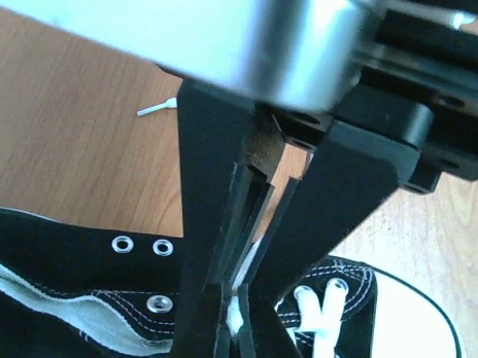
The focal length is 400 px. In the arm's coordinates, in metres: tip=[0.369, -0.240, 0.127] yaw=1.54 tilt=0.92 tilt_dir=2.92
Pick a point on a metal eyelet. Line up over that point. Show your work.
Metal eyelet: at (123, 243)
Where the gripper would land: (235, 310)
Gap right in the picture ≈ -0.030 m
Gap up in the picture ≈ 0.035 m
Picture right, in the arm's axes = (cos(yaw), sin(yaw)) = (cos(1.54), sin(1.54)) = (0.031, 1.000)
Picture up, in the arm's axes = (-sin(yaw), cos(yaw)) = (-1.000, 0.031)
Move = gap right × picture right + gap up × picture up = -0.030 × (0.031, 1.000) + 0.035 × (-1.000, 0.031) = (-0.036, -0.029) m
Target = tip + move = (0.369, -0.240) + (-0.036, -0.029) = (0.333, -0.269) m
Distance to move = √((-0.036)² + (-0.029)²) = 0.046 m
Lined up before the move (within 0.02 m)? 0.046 ≥ 0.02, so no
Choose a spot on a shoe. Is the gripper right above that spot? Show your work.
Shoe: at (24, 294)
Where the gripper would land: (235, 310)
Gap right in the picture ≈ -0.063 m
Gap up in the picture ≈ 0.011 m
Picture right, in the arm's axes = (cos(yaw), sin(yaw)) = (cos(1.54), sin(1.54)) = (0.031, 1.000)
Picture up, in the arm's axes = (-sin(yaw), cos(yaw)) = (-1.000, 0.031)
Move = gap right × picture right + gap up × picture up = -0.063 × (0.031, 1.000) + 0.011 × (-1.000, 0.031) = (-0.013, -0.063) m
Target = tip + move = (0.369, -0.240) + (-0.013, -0.063) = (0.356, -0.303) m
Distance to move = √((-0.013)² + (-0.063)²) = 0.064 m
Lined up (within 0.02 m)? 0.064 ≥ 0.02, so no
